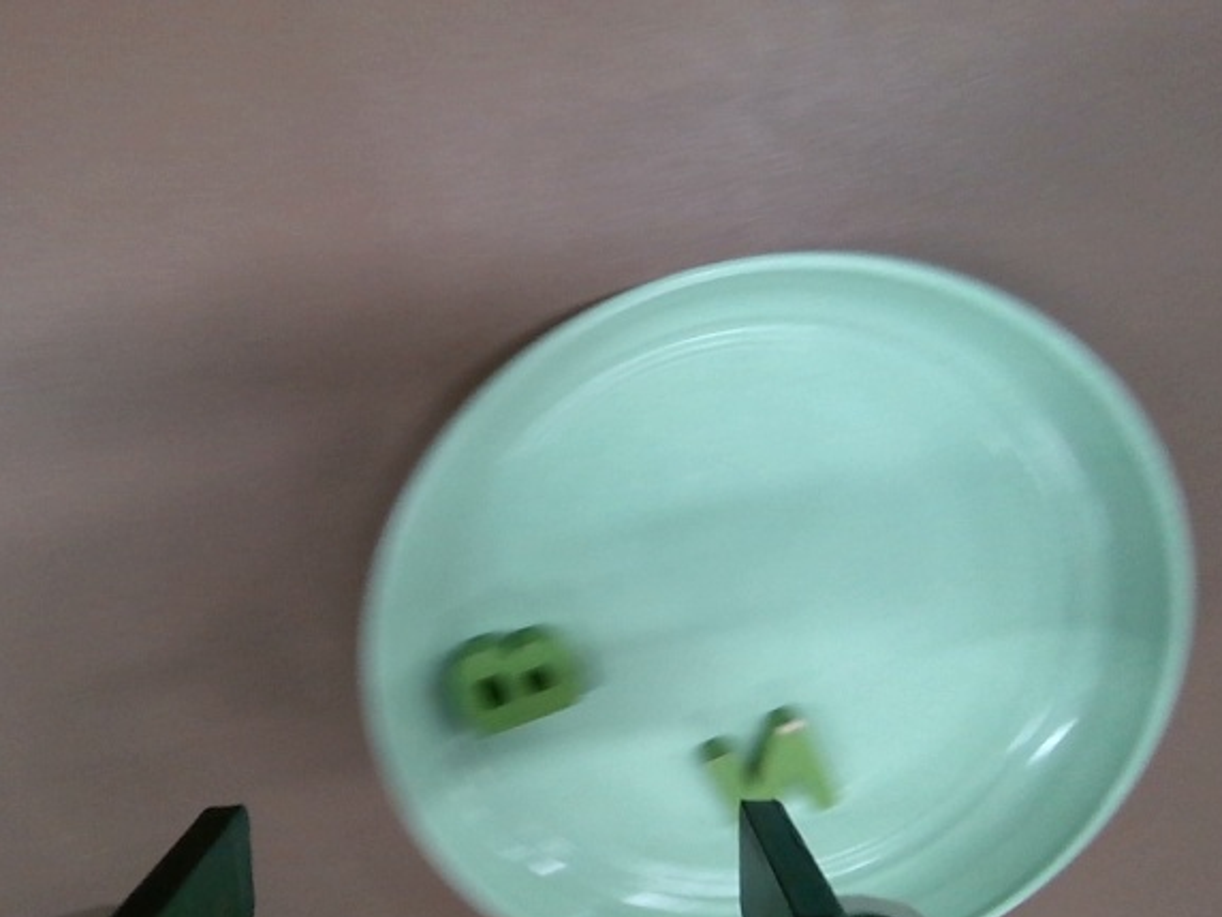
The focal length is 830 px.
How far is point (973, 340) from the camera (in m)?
0.187
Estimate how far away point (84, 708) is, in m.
0.231
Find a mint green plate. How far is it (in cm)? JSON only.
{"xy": [973, 385], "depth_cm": 19.7}
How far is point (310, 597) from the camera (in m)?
0.221
